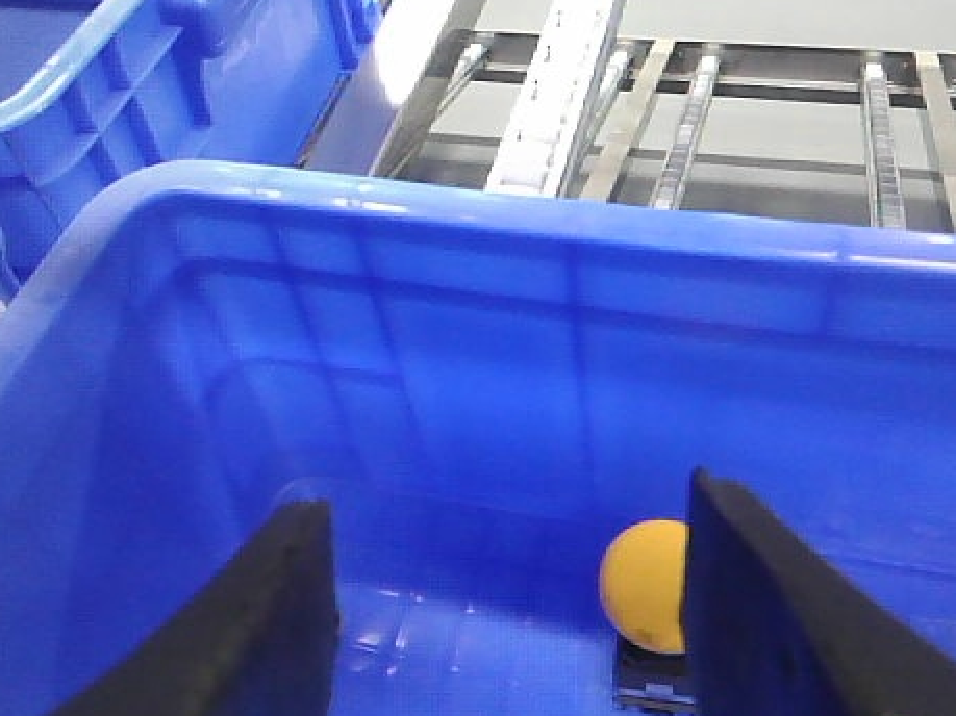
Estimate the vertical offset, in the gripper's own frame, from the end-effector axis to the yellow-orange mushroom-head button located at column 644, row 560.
Down 4.0 in.

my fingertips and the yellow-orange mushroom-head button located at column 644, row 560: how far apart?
7.2 in.

